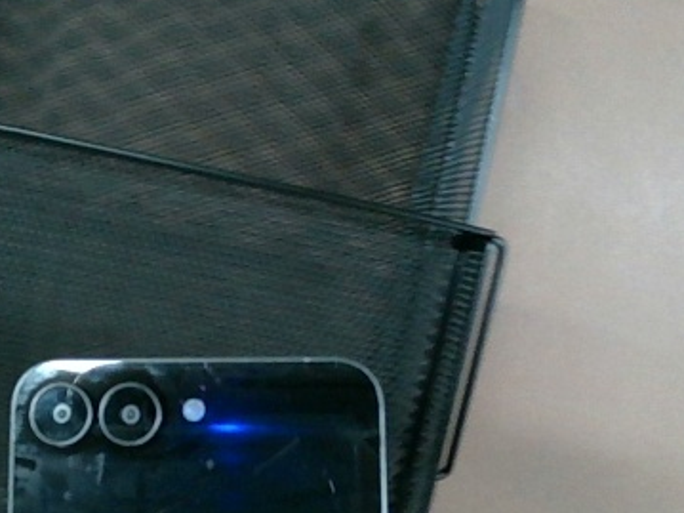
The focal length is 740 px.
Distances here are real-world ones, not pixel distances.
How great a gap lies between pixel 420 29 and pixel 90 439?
0.306 m

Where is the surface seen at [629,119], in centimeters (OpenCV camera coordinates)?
(14.7, -7.0, 40.5)

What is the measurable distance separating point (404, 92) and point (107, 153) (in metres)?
0.193

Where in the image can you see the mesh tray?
[120,271]

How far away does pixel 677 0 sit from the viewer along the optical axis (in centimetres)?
40.3

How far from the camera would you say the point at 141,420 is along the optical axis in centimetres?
14.1

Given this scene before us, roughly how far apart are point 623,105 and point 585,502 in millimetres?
214

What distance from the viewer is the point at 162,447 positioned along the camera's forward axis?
0.140 m

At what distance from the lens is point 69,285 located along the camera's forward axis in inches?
14.91

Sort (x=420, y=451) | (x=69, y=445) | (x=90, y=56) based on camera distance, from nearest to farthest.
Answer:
(x=69, y=445)
(x=420, y=451)
(x=90, y=56)

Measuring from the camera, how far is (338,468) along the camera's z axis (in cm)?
14.3

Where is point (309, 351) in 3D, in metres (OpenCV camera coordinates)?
(-0.018, 0.051, 0.393)

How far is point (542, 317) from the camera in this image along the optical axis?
0.407 meters

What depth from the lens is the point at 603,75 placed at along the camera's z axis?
1.319 feet

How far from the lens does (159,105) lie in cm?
38.1

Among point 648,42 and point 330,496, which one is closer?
point 330,496

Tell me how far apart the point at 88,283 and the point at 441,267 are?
19.9cm

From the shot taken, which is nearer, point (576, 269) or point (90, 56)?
point (90, 56)
